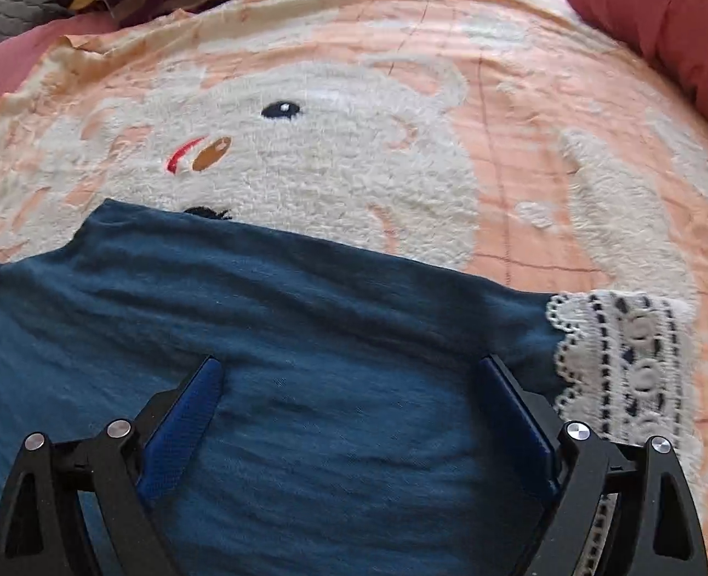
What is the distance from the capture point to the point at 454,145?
0.187 metres

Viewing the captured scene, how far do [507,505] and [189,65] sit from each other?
1.530 ft

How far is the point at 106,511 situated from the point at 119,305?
0.339 feet

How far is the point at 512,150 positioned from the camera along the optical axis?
0.183 m

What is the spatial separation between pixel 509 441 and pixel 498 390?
0.054ft

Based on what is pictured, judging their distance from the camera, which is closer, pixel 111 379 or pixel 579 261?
pixel 111 379

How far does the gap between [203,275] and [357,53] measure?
0.868 ft

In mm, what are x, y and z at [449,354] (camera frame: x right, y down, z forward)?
(32, 22, 109)

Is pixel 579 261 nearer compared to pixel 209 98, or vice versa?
pixel 579 261

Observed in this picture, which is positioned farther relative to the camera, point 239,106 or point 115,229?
point 239,106

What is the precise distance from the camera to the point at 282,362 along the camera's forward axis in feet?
0.359

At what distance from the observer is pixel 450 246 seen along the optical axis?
0.148 m

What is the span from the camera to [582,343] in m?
0.096

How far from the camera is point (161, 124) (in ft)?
0.764

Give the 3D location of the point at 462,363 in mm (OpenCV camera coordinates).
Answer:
(36, 26, 108)

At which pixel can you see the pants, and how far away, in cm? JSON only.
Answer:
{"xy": [293, 416], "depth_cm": 10.0}

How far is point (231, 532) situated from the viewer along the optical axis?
0.078 meters

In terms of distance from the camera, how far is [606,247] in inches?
5.51
